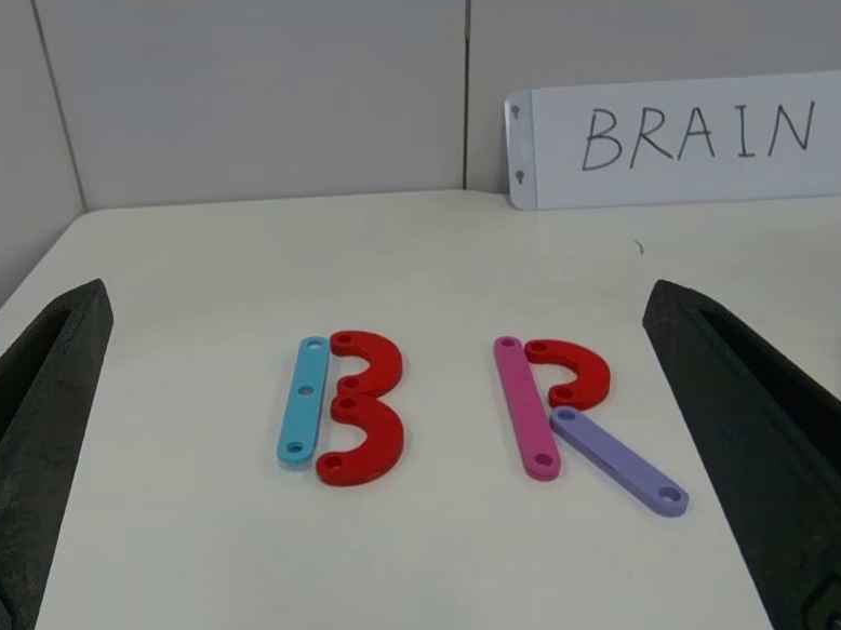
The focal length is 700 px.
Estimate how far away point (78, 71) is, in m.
0.658
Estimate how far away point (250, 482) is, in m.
0.366
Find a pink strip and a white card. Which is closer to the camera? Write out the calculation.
Pink strip: at (536, 443), depth ~ 36.3 cm
White card: at (777, 135), depth ~ 64.0 cm
Compare the depths: 36.3 < 64.0
Closer to the camera: pink strip
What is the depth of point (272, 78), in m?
0.660
